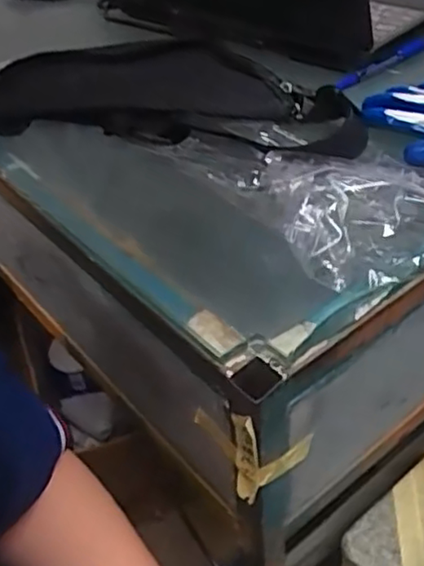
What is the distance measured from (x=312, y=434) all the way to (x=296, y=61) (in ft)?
1.315

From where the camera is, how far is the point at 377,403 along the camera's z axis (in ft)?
1.568

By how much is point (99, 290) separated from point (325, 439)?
0.193 meters

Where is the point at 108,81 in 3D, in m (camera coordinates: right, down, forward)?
(-0.090, -0.176, 0.571)

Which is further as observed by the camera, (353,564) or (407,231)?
(353,564)

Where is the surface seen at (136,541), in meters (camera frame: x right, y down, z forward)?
(-0.048, 0.165, 0.419)

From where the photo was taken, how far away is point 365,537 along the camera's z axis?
527 mm

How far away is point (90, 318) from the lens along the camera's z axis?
0.529 m

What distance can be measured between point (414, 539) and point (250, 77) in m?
0.411

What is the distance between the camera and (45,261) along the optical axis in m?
0.565

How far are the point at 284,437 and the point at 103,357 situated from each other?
21.1cm

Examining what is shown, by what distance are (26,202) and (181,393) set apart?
8.25 inches

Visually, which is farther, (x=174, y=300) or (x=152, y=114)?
(x=152, y=114)

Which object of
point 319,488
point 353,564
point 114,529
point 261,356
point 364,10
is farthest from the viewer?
point 364,10

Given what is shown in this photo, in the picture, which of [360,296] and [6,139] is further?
[6,139]

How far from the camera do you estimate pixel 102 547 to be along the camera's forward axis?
0.408 metres

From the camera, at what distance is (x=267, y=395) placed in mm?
356

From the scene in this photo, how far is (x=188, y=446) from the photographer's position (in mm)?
479

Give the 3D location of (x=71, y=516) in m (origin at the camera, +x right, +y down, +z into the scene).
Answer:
(-0.087, 0.145, 0.409)

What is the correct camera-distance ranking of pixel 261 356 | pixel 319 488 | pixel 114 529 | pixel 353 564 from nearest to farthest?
pixel 261 356 → pixel 114 529 → pixel 319 488 → pixel 353 564

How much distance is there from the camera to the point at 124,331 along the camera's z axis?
0.474 m

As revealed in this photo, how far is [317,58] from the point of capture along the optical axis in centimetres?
64.1

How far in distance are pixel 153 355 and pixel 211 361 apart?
0.263 ft
